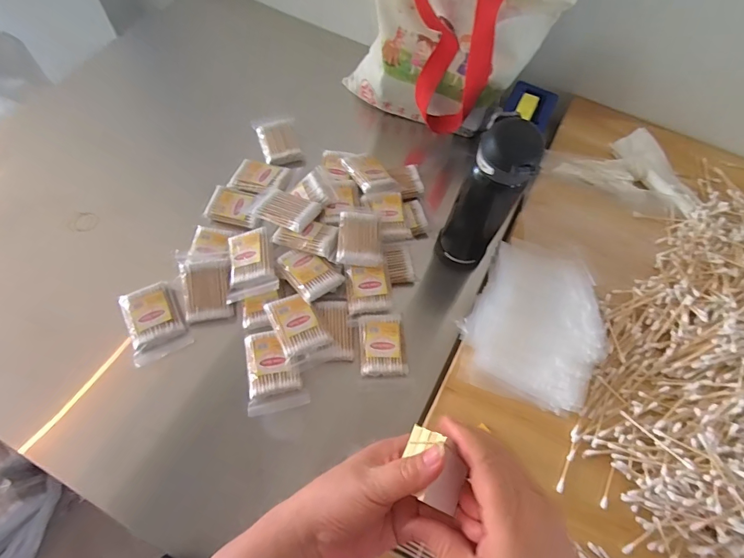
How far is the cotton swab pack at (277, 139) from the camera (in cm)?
62.9
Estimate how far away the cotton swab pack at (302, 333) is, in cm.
48.0
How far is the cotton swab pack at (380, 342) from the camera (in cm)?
49.4
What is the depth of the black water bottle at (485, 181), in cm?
47.3
